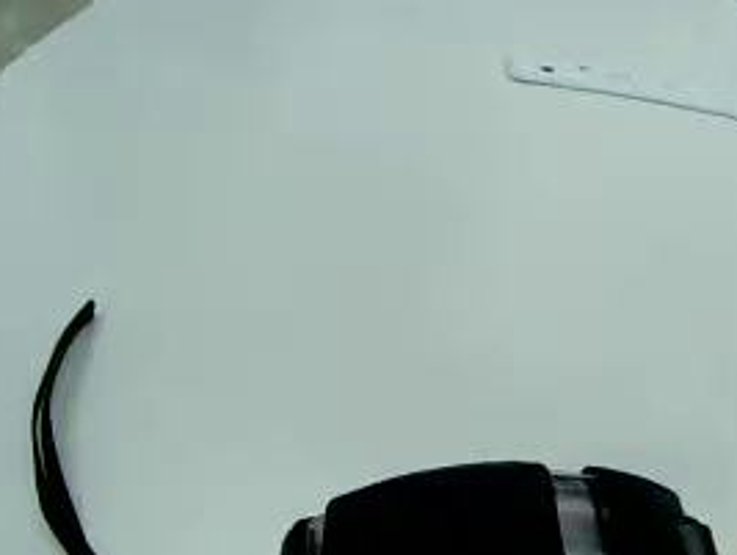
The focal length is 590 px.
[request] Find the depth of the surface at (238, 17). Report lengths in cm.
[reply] roughly 48.6 cm
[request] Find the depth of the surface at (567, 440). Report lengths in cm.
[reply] roughly 18.1 cm
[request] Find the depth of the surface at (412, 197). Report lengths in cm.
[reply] roughly 28.2 cm
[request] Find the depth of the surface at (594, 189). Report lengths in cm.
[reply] roughly 29.1 cm
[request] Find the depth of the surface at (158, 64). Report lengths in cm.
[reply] roughly 41.1 cm
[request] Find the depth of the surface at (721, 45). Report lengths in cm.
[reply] roughly 52.6 cm
